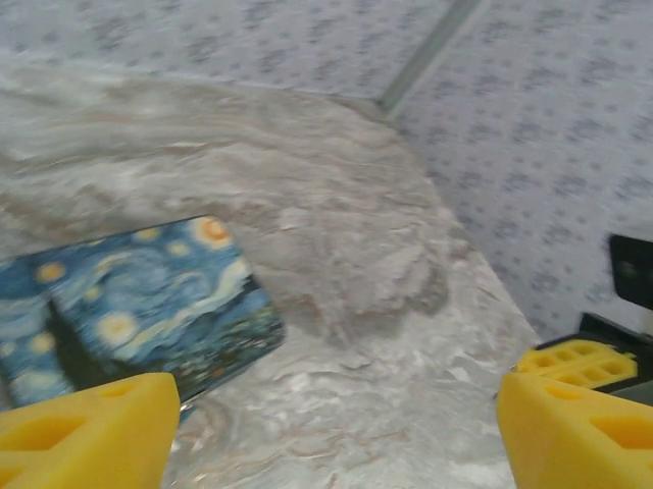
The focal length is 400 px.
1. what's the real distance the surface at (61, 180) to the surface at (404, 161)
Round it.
54 centimetres.
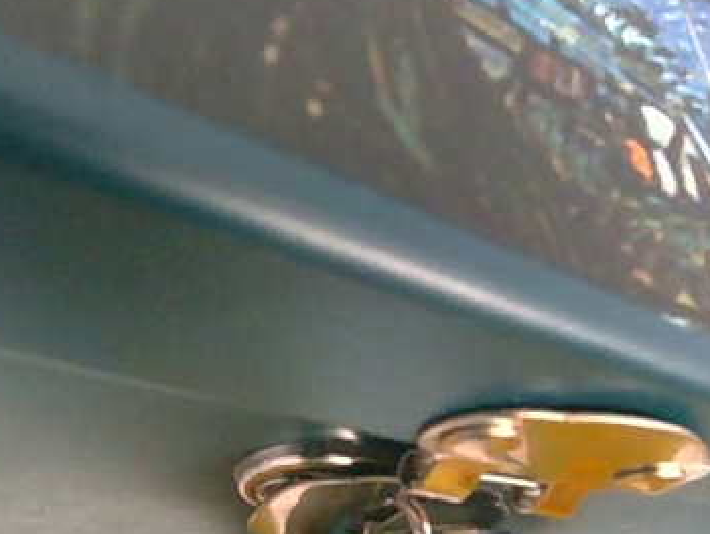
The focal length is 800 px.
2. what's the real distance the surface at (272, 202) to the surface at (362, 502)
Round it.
4 centimetres.
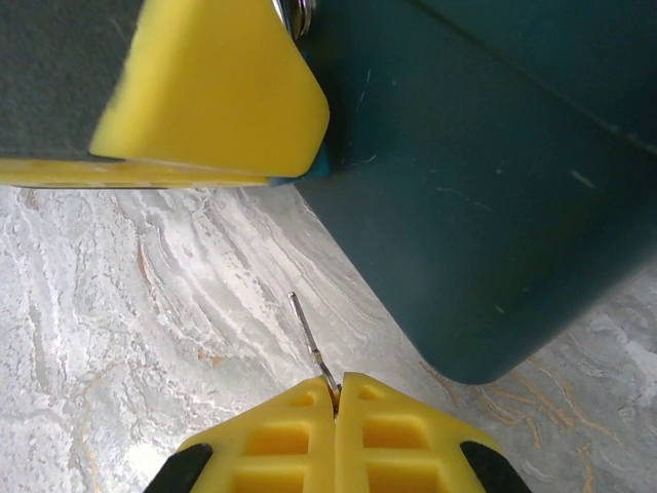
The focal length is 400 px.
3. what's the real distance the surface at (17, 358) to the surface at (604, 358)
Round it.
23 centimetres.
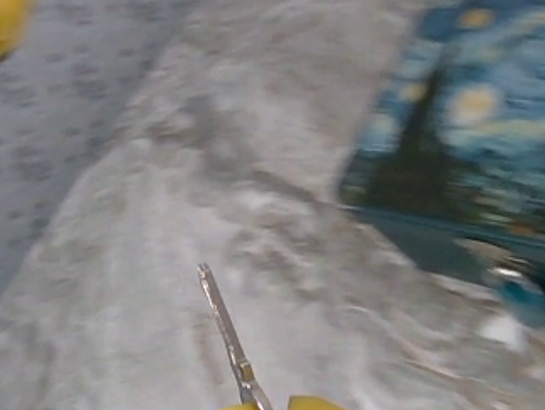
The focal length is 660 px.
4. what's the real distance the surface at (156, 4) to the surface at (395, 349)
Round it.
59 centimetres.
